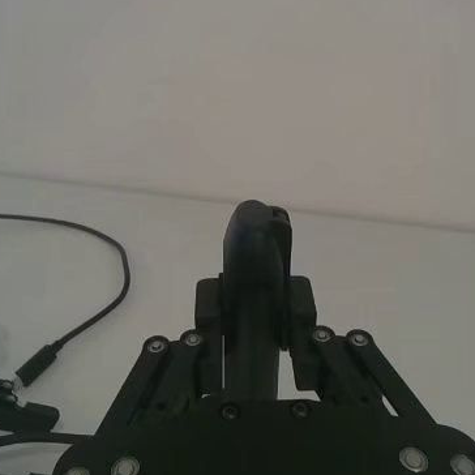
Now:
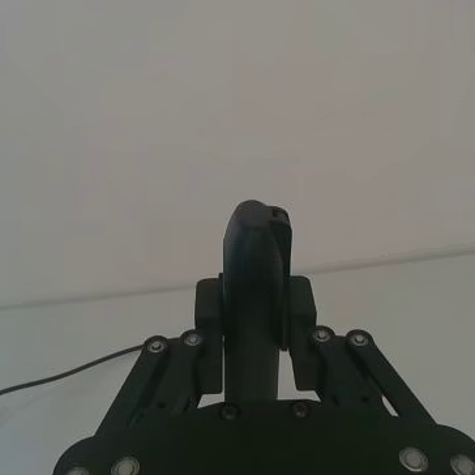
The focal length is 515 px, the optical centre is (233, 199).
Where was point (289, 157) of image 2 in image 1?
[225, 74]
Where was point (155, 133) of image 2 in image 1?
[100, 7]
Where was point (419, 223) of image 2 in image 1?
[323, 176]
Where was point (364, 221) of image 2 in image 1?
[275, 159]
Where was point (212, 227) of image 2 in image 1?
[127, 124]
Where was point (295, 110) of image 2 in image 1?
[246, 28]
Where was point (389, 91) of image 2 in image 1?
[337, 39]
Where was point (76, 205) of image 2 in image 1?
out of view
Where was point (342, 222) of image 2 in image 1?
[254, 155]
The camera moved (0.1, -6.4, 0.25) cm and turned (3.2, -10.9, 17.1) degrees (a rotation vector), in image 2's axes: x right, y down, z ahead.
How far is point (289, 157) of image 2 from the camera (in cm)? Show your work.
Match in image 1: (225, 74)
Lens distortion: small
Without the rotation = (225, 74) rotated by (-3.2, 10.9, -17.1) degrees = (290, 96)
Parallax in y = 96 - 157 = -61 px
Pixels from centre = 96 - 199 = -103 px
Depth = (focal length * move down - pixels from centre * move ahead) / parallax = (515 * (-6.4) - (-103) * 0.25) / (-61) = (-3296 - (-25.75)) / (-61) = -3270.25 / (-61) = 53.6 cm
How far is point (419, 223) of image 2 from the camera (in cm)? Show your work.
Match in image 1: (323, 176)
Lens distortion: small
Without the rotation = (323, 176) rotated by (-3.2, 10.9, -17.1) degrees = (420, 162)
Parallax in y = 162 - 223 = -61 px
Pixels from centre = 162 - 199 = -37 px
Depth = (focal length * move down - pixels from centre * move ahead) / parallax = (515 * (-6.4) - (-37) * 0.25) / (-61) = (-3296 - (-9.25)) / (-61) = -3286.75 / (-61) = 53.9 cm
